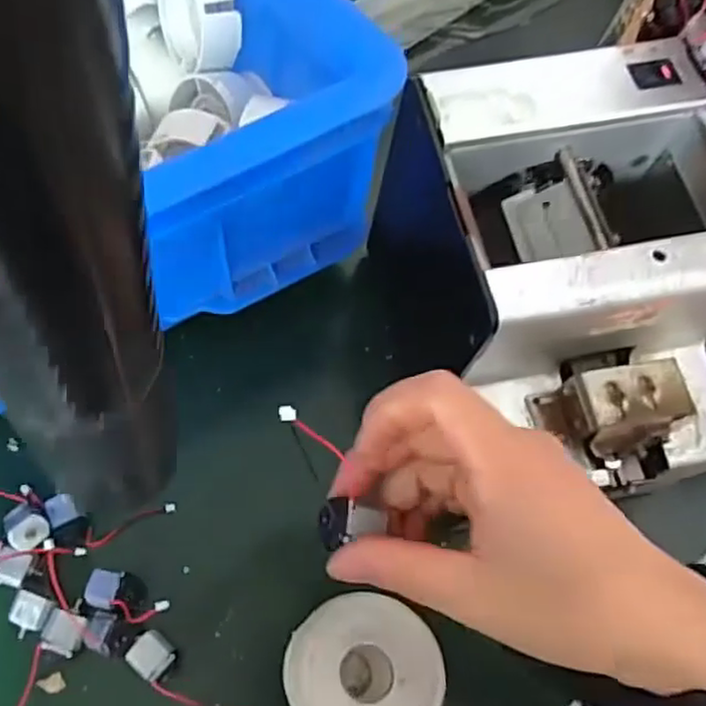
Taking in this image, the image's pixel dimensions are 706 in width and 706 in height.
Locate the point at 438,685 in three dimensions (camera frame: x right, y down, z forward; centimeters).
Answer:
(3.3, 13.8, 27.8)

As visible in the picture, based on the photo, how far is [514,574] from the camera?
0.706ft

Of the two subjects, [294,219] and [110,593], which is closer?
[110,593]

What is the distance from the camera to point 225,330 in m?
0.41

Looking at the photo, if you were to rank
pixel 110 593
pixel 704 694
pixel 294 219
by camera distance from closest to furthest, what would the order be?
pixel 704 694 → pixel 110 593 → pixel 294 219

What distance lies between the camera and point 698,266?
276mm

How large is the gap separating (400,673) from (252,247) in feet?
0.70

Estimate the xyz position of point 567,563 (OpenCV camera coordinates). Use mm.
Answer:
(64, 66, 215)

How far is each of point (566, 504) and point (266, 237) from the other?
205 mm

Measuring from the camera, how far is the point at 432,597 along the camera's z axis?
8.63 inches

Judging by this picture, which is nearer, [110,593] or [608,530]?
[608,530]

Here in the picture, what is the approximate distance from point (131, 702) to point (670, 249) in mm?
315

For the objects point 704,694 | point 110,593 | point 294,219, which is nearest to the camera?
point 704,694

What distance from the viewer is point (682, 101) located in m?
0.32

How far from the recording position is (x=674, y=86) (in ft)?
1.04

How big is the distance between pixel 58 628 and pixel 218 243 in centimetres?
20.4

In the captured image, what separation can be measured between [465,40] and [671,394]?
320 mm

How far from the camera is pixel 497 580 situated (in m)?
0.22

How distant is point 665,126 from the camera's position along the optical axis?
332mm

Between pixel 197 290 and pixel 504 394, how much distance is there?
16.4 centimetres

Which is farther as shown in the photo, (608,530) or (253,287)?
(253,287)

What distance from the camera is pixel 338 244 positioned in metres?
0.38

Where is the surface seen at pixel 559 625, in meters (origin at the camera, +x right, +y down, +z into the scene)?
(0.061, 0.085, 0.212)
